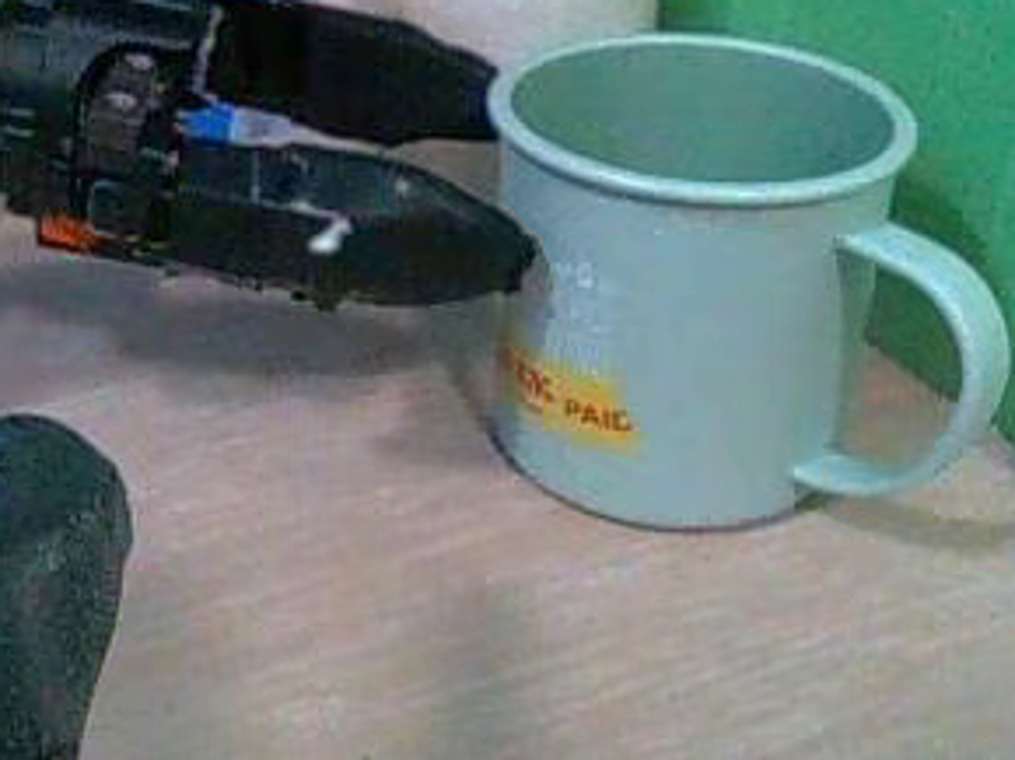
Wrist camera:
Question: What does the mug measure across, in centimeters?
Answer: 8.6 cm.

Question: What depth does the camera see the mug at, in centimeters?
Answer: 26.0 cm.

